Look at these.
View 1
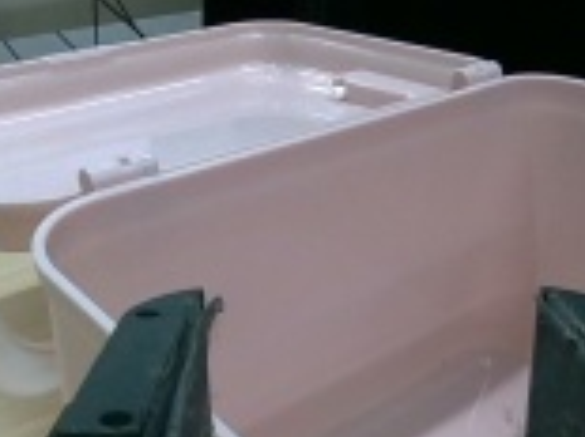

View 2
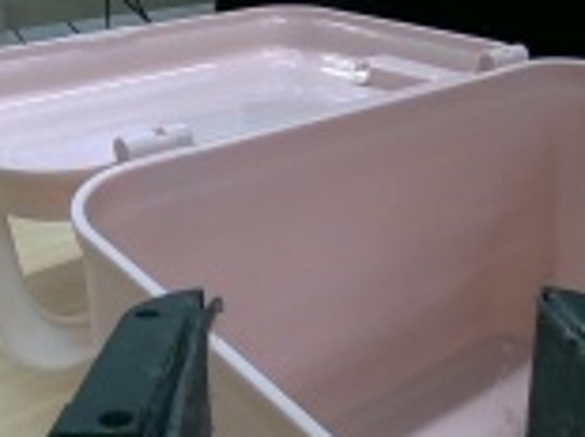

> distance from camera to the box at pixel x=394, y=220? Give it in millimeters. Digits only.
278
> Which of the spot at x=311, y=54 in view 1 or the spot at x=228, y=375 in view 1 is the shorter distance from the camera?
spot at x=228, y=375 in view 1
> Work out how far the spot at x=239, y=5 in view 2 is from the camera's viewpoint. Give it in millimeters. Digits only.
1523
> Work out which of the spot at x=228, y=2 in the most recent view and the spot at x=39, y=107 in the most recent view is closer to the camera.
spot at x=39, y=107 in the most recent view
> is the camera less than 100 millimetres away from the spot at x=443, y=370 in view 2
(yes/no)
no
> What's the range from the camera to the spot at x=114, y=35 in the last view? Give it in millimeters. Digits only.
367
